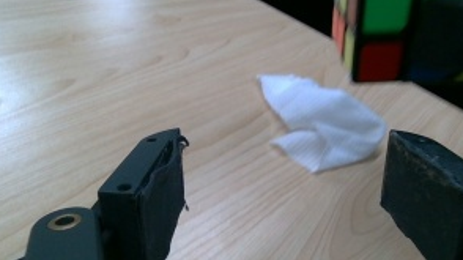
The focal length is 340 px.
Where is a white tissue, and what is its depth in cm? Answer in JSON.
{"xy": [334, 136], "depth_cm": 27.0}
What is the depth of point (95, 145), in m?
0.215
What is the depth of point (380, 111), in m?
0.346
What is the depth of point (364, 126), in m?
0.279
